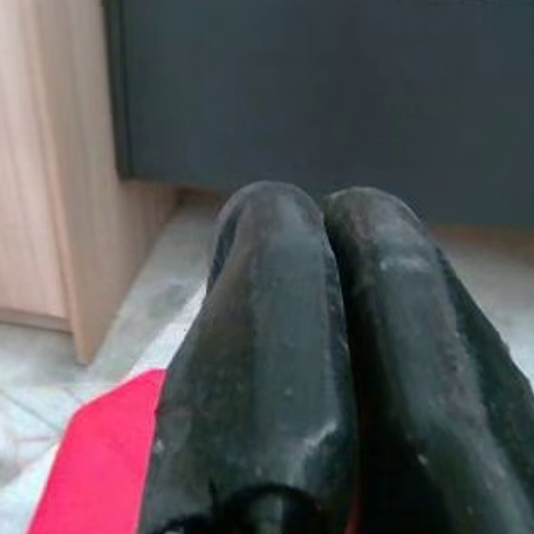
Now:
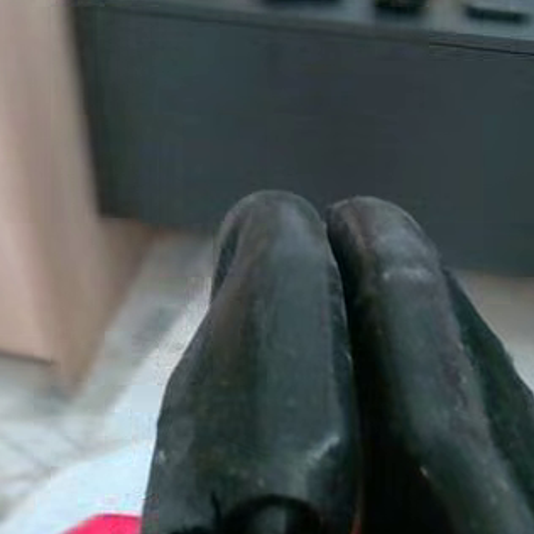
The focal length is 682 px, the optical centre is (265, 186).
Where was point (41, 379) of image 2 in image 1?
[57, 346]
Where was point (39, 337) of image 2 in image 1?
[57, 299]
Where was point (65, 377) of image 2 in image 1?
[81, 345]
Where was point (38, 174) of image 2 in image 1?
[64, 115]
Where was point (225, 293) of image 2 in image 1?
on the gripper
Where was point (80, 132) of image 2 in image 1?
[105, 85]
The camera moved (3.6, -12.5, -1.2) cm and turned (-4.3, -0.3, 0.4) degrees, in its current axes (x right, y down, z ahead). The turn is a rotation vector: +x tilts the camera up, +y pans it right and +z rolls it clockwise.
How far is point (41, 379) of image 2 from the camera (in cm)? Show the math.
Match in image 1: (57, 346)
Lens distortion: small
Corrected for the turn = (57, 346) rotated by (4.3, 0.3, -0.4) degrees = (65, 294)
Disparity in y = 294 - 379 = -85 px
Pixels from centre = 294 - 186 = 108 px
Depth = (focal length × move down - pixels from centre × move ahead) / disparity = (682 × (-12.5) - 108 × (-1.2)) / (-85) = (-8525 - (-129.6)) / (-85) = -8395.4 / (-85) = 98.8 cm
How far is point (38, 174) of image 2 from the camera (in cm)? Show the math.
Match in image 1: (64, 115)
Lens distortion: small
Corrected for the turn = (64, 115) rotated by (4.3, 0.3, -0.4) degrees = (65, 64)
Disparity in y = 64 - 174 = -110 px
Pixels from centre = 64 - 186 = -122 px
Depth = (focal length × move down - pixels from centre × move ahead) / disparity = (682 × (-12.5) - (-122) × (-1.2)) / (-110) = (-8525 - 146.4) / (-110) = -8671.4 / (-110) = 78.8 cm
